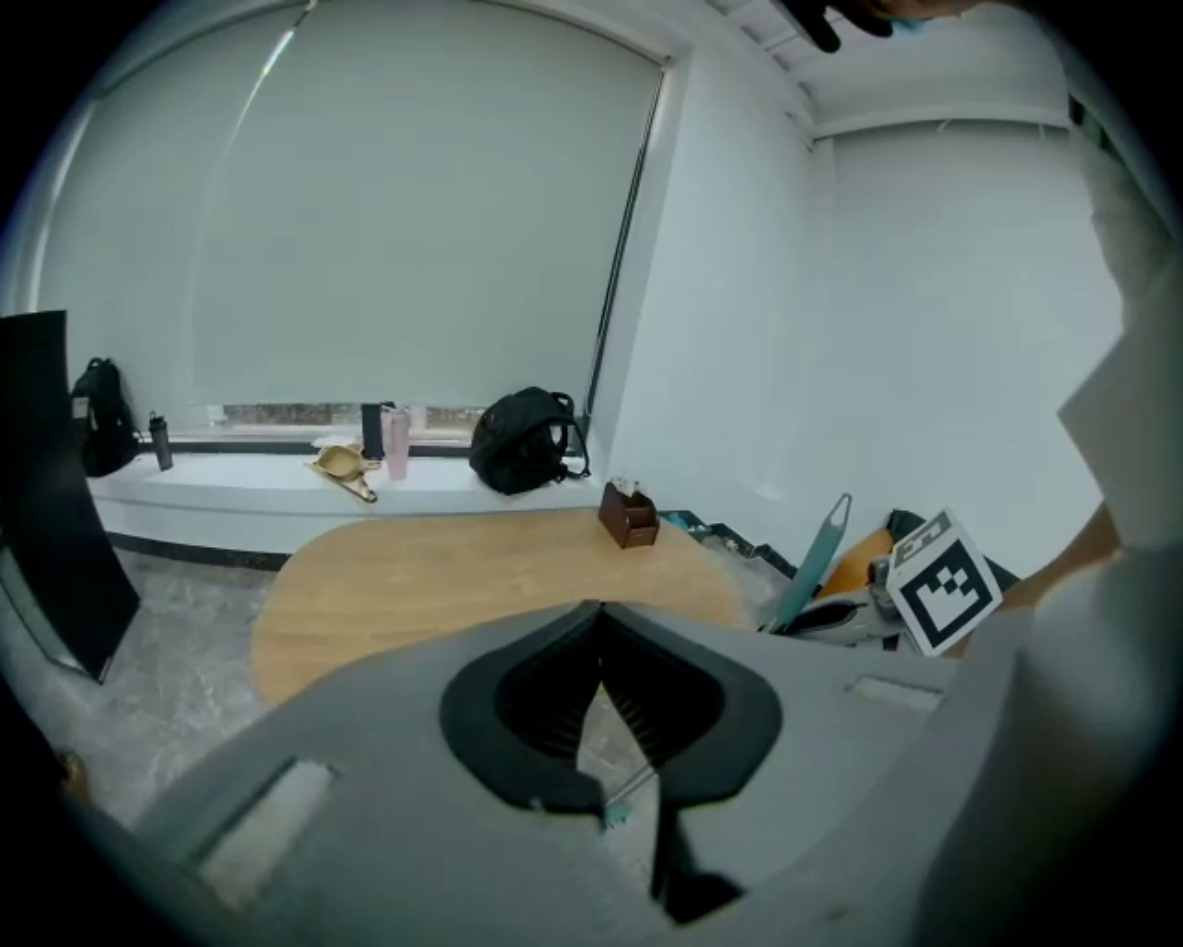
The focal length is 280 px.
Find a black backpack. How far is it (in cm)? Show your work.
Pixel: (520, 452)
Edges: (513, 395), (535, 487)
Size in the image = √((535 − 513)² + (487 − 395)²) = 95 px
Real size ≈ 33.5 cm
Depth = focal length × real size ÷ size in the image = 280 × 33.5 ÷ 95 = 98.7 cm
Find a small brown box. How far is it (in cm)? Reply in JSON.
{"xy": [631, 518], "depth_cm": 70.9}
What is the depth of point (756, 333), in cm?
118.4
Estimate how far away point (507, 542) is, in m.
0.619
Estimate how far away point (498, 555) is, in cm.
57.3
